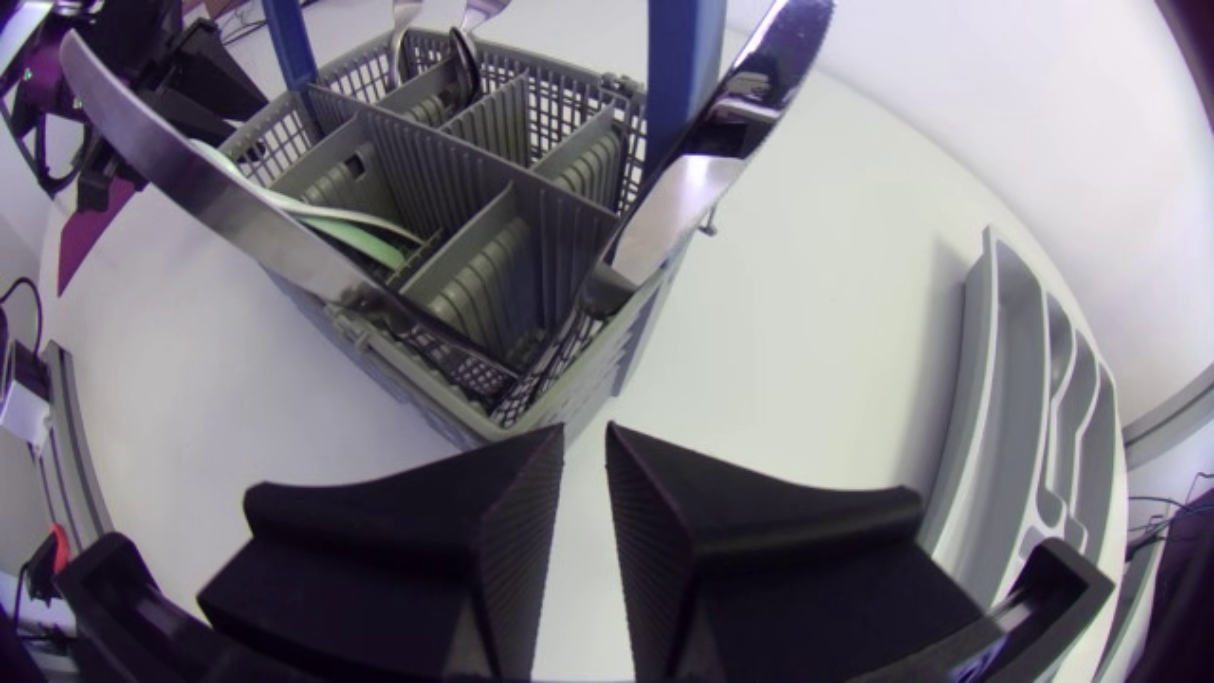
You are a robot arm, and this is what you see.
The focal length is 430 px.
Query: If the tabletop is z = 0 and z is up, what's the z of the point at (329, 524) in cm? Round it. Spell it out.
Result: Seventeen centimetres.
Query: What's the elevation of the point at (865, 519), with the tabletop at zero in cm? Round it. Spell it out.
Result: Seventeen centimetres.
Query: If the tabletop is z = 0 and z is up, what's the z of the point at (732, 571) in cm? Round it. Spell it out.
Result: Seventeen centimetres.
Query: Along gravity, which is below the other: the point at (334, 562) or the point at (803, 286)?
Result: The point at (803, 286).
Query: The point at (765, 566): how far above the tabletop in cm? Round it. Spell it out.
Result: Seventeen centimetres.
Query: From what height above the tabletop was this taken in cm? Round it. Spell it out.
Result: Twenty-two centimetres.
